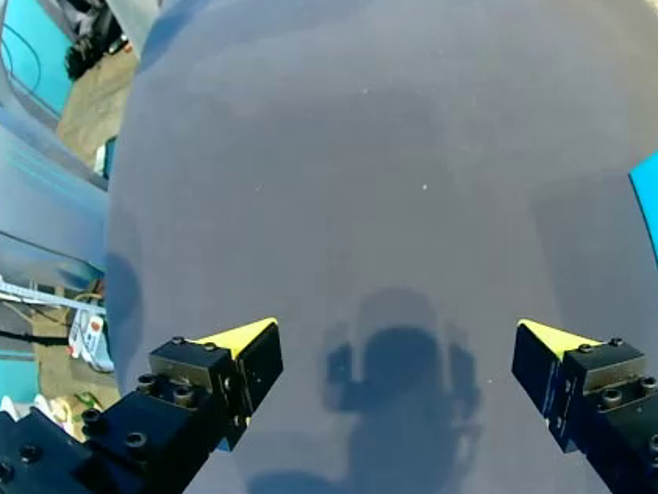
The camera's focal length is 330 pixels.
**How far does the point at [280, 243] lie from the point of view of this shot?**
31.3 cm

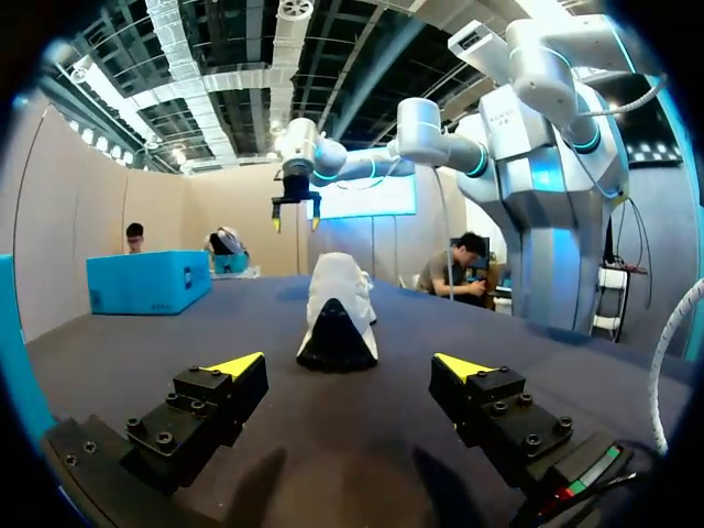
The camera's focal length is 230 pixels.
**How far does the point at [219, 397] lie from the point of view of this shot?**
6.1 cm

